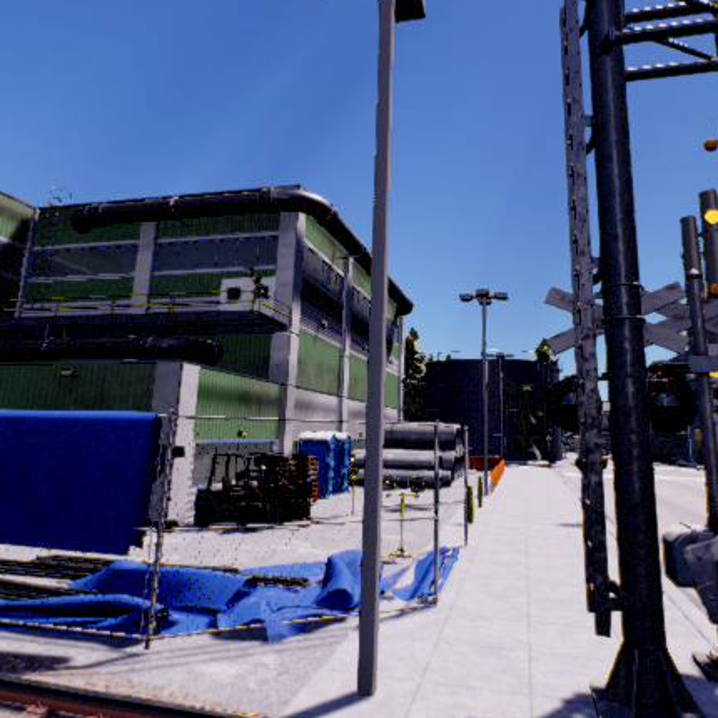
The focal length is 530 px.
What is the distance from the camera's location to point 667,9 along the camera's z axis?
6816mm

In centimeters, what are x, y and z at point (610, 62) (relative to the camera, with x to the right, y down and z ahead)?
(326, -385, 643)

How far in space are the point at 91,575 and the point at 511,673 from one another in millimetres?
7939

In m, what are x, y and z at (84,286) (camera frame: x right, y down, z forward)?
(-14.65, -4.05, 29.81)

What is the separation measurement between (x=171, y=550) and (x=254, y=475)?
649cm

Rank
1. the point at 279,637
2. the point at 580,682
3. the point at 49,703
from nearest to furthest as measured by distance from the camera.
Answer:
the point at 49,703
the point at 580,682
the point at 279,637

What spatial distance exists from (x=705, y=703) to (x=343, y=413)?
90.1 feet

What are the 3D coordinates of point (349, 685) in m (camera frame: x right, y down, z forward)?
(-0.07, 3.70, 6.40)

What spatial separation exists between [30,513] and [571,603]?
8.82 m

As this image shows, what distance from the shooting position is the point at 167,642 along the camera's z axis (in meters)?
8.14

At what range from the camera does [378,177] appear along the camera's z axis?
695 centimetres

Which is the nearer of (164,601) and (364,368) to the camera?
(164,601)

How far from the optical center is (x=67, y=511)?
8289 millimetres

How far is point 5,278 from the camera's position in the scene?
3000 centimetres

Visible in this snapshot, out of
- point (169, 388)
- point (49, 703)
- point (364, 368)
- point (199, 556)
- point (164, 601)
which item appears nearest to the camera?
point (49, 703)

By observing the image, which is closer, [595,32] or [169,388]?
[595,32]

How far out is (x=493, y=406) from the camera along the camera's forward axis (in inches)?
2510

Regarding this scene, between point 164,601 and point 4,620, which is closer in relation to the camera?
point 4,620

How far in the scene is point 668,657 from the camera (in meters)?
5.64

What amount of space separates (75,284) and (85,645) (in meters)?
26.0

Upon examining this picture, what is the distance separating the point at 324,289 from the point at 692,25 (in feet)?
82.9

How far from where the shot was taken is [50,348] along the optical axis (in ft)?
87.2

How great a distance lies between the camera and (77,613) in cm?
869
